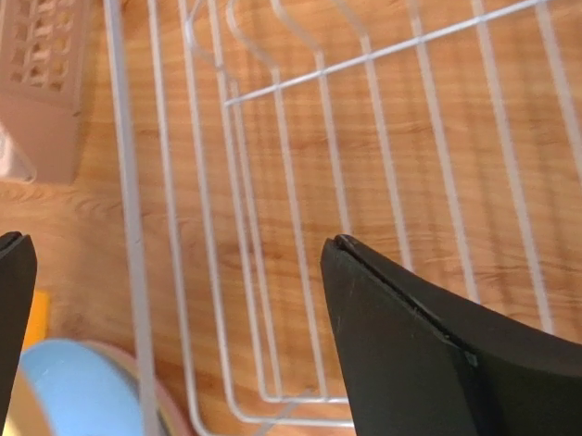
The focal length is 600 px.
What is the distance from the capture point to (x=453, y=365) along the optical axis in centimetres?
8.2

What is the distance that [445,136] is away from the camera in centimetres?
35.9

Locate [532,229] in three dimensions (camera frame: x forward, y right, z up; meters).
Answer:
(0.339, 0.122, -0.005)

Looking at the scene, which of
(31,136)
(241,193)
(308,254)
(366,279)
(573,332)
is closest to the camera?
(366,279)

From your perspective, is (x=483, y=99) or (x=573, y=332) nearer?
(x=573, y=332)

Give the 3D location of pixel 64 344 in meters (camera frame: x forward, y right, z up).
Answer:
(0.447, -0.176, -0.099)

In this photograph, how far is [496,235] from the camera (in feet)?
1.135

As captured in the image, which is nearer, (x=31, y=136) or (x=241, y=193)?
(x=241, y=193)

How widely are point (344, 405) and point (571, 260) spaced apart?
0.151m

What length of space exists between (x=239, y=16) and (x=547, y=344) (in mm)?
385

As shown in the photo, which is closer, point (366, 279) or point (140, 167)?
point (366, 279)

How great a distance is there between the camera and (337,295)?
5.53 inches

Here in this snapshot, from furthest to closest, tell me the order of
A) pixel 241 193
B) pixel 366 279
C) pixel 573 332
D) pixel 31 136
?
pixel 31 136 → pixel 241 193 → pixel 573 332 → pixel 366 279

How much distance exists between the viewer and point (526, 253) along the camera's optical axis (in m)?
0.338

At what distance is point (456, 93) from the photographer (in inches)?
14.06

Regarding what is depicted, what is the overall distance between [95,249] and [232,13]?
22.2 centimetres

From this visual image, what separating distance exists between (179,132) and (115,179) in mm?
74

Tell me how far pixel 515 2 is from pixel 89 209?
346 mm

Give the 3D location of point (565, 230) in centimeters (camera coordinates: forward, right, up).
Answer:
(33.2, 13.5, -0.5)

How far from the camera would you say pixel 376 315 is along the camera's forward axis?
0.112 m

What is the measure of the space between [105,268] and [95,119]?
0.423 ft

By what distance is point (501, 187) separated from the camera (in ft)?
1.135

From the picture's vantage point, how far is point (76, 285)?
496 millimetres
